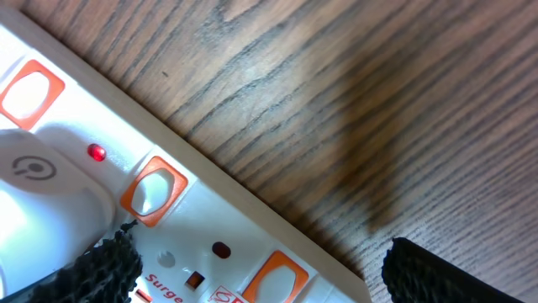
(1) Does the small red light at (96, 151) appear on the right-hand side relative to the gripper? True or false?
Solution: false
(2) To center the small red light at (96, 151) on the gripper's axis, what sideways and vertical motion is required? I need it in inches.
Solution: 2.3 left and 1.3 up
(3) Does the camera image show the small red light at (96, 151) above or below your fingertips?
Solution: above
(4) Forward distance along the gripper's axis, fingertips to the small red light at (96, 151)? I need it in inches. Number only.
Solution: 0.4
